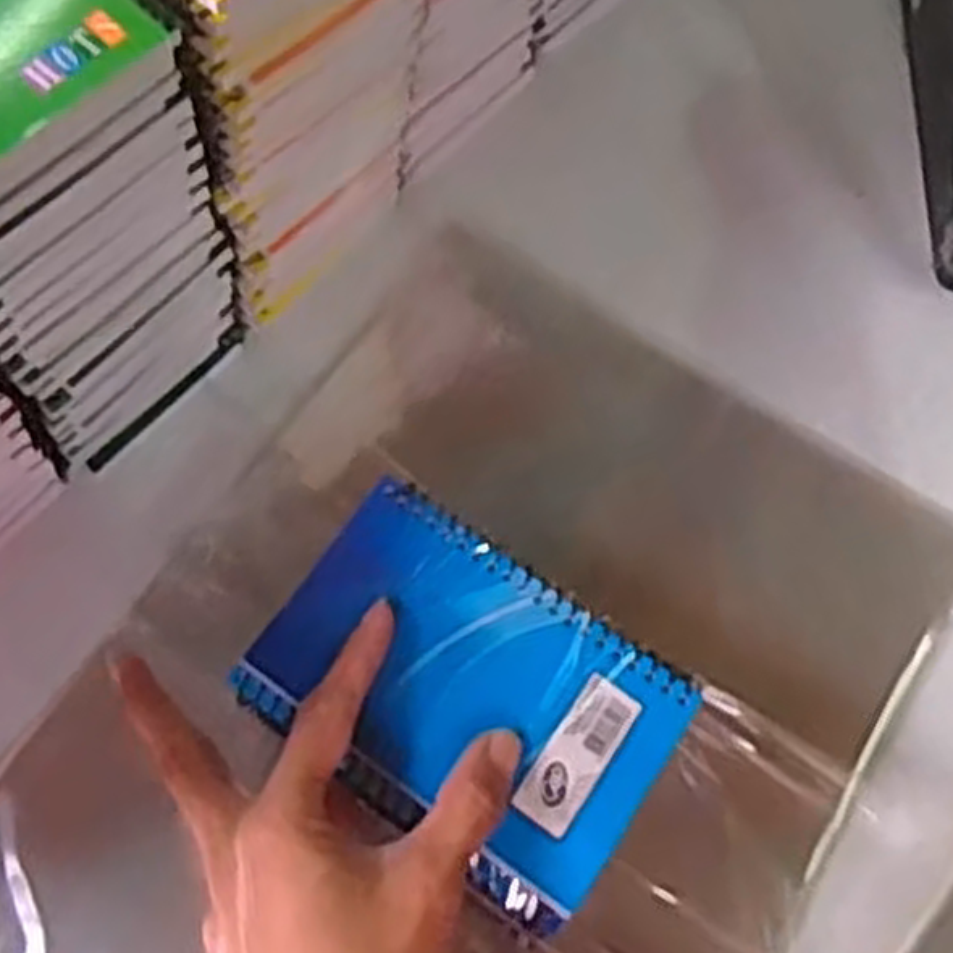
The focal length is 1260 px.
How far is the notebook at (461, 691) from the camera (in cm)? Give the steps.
Opposite edges: (295, 588), (626, 835)
Real size ≈ 13.6 cm
Apparent size = √((626 − 295)² + (835 − 588)²) = 413 px
Distance from the camera = focal length × real size ÷ apparent size = 1260 × 13.6 ÷ 413 = 41.5 cm
